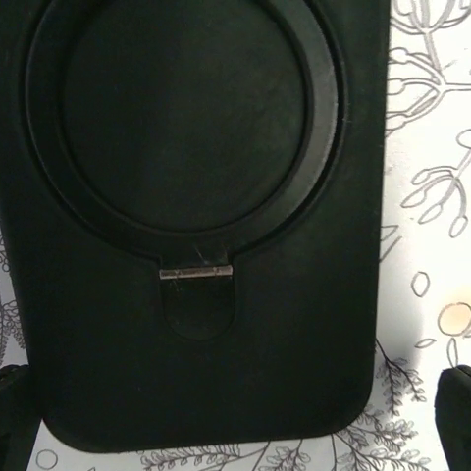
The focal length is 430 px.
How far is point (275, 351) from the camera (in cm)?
9.1
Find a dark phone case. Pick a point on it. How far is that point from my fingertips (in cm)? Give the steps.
Where the fingertips would meet: pixel (238, 387), depth ≈ 9.5 cm
Dark phone case: pixel (181, 113), depth ≈ 7.7 cm
Ahead = object depth - fingertip depth = 7.7 - 9.5 = -1.8 cm
Right of the fingertips ≈ -1.1 cm
Down from the fingertips ≈ -5.6 cm
Distance = sqrt(ahead^2 + right^2 + down^2) = sqrt((-1.8)^2 + (-1.1)^2 + (-5.6)^2) = 6.0 cm
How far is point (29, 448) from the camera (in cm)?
9.2
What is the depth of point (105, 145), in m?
0.078
